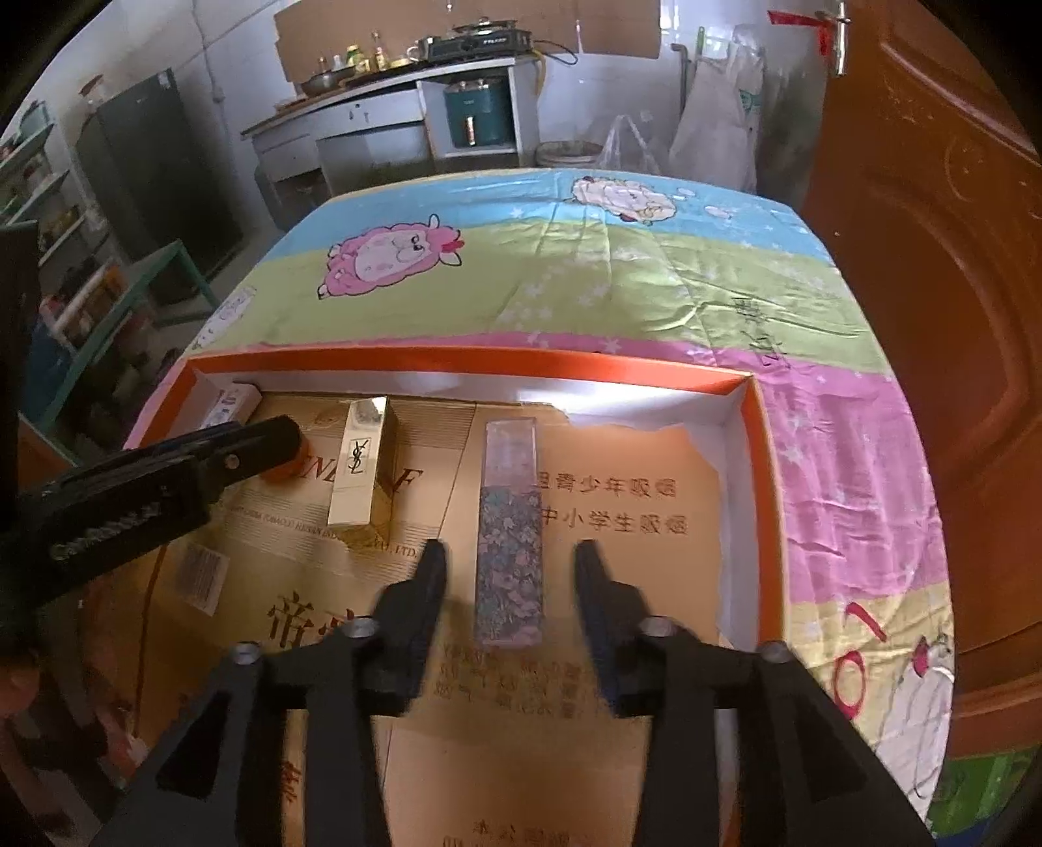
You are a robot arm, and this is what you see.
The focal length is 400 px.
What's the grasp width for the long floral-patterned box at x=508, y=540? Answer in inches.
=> 0.8 inches
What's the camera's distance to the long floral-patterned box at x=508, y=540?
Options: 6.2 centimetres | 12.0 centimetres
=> 12.0 centimetres
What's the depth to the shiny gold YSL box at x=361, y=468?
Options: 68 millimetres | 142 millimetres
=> 142 millimetres
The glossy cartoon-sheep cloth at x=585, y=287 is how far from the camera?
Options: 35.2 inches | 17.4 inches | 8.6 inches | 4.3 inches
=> 8.6 inches
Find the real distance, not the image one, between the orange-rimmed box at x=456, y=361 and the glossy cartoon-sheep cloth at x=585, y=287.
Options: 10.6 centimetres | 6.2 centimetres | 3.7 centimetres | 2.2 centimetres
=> 10.6 centimetres
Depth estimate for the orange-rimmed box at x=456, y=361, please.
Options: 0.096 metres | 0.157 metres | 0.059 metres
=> 0.157 metres
